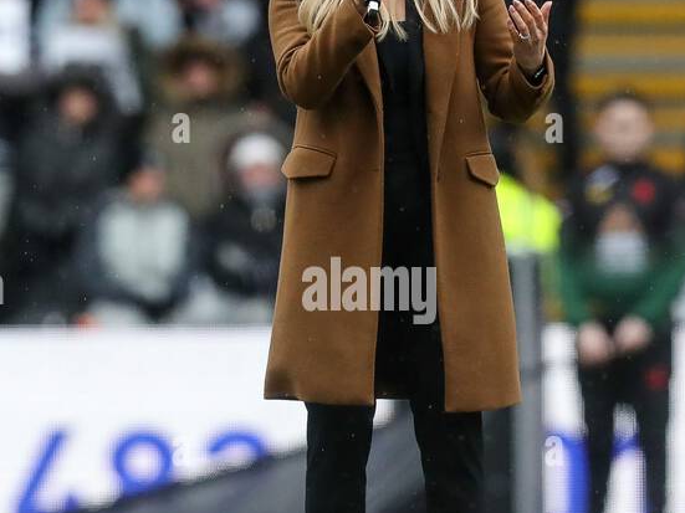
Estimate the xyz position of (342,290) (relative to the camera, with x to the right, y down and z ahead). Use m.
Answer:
(0.00, 0.08, 7.45)

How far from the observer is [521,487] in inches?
611

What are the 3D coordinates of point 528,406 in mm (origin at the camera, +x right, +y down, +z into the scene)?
(938, 756, 15680)

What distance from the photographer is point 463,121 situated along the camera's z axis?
7.61 metres

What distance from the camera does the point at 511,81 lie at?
758 centimetres

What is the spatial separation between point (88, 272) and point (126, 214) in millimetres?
387

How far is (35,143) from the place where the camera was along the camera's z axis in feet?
56.2

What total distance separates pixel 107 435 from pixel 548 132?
3.02 meters

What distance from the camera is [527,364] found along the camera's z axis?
15.6 meters

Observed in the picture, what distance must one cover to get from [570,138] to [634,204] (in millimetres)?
1942

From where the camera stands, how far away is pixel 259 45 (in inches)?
685

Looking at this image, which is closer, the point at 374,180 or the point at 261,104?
the point at 374,180

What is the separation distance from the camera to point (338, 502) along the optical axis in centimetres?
760

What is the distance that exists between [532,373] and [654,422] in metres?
0.66

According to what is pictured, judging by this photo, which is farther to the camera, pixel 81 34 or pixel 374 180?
pixel 81 34

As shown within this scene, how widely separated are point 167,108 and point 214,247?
1016mm

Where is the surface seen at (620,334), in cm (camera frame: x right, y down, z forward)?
(140, 39, 1566)

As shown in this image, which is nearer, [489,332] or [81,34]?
[489,332]

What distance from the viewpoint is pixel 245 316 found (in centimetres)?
1627

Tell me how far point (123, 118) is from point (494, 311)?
986 cm

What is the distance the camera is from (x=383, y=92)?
7585 millimetres
